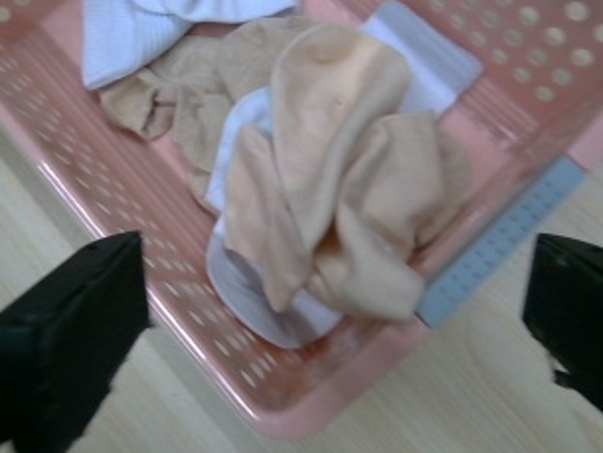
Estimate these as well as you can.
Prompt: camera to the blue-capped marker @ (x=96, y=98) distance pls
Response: There isn't a blue-capped marker in this view.

Prompt: What distance separates the tan sock @ (x=184, y=95) from the camera?
Response: The depth is 235 millimetres.

Prompt: How far is pixel (x=520, y=325) from where the picture was taken?
Response: 222 millimetres, roughly.

